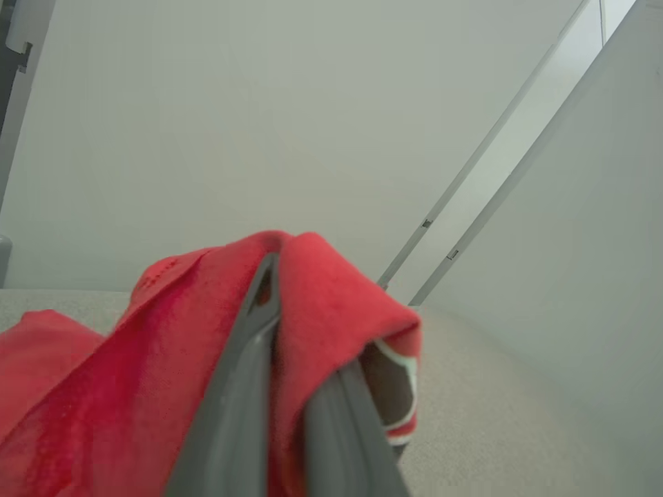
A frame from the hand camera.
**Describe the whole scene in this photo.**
A dark grey gripper holds a piece of red fabric with some white trim near one edge. Behind it are a speckled pale surface and plain, light grey-green walls or panels. A pale strip with grey edges runs diagonally at the upper right.

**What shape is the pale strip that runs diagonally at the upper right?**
It is long, straight and narrow.

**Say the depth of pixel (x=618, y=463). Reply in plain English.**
The picture puts pixel (x=618, y=463) at a depth of 61.7 cm.

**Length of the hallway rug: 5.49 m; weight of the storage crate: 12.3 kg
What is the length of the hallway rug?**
5.49 m

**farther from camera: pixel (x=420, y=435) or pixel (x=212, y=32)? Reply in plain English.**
In this photo, of pixel (x=420, y=435) and pixel (x=212, y=32), the more distant one is pixel (x=212, y=32).

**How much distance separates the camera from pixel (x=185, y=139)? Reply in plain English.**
In camera coordinates, pixel (x=185, y=139) has a depth of 49.7 cm.

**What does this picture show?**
It shows a gripper holding a red cloth item above a speckled pale surface, with plain light panels behind.

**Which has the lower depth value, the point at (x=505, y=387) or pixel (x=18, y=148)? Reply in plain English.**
Of the two, the point at (x=505, y=387) and pixel (x=18, y=148), the one nearest the camera is pixel (x=18, y=148).

